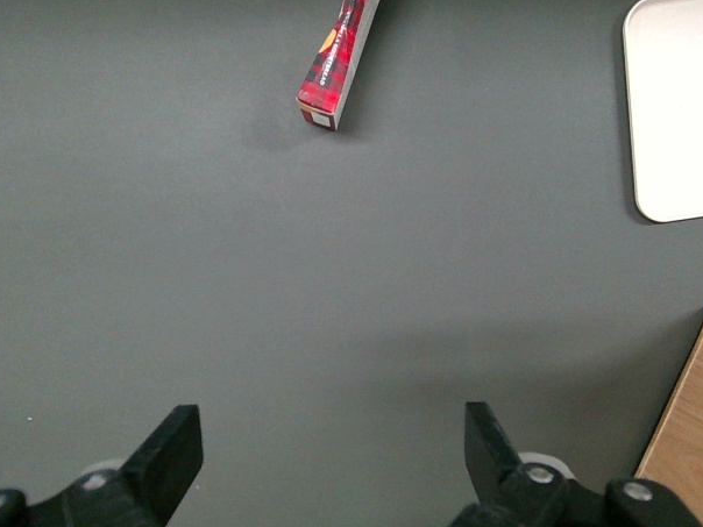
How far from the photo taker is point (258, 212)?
55.7cm

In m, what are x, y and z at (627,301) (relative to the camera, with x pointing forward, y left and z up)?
(0.562, -0.351, -0.049)

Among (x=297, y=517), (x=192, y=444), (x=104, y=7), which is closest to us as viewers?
(x=192, y=444)

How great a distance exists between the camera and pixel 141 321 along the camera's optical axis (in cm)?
57.4

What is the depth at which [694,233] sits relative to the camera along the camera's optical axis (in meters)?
0.552

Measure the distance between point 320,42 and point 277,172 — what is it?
0.163 meters

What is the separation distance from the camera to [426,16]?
1.753 feet

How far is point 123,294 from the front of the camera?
57.1cm

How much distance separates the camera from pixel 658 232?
0.552m

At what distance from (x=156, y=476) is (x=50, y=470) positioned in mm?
628

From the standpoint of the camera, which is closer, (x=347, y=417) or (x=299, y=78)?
(x=299, y=78)

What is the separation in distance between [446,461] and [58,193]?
23.38 inches

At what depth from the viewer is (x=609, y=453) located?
1.908ft

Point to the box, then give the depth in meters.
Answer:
(340,57), 0.442 meters

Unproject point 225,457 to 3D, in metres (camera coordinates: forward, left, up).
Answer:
(0.590, 0.164, -0.253)

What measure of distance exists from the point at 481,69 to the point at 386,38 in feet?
0.391

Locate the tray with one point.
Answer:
(683, 100)

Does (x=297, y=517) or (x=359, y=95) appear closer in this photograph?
(x=359, y=95)

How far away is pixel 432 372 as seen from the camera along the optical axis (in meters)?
0.574
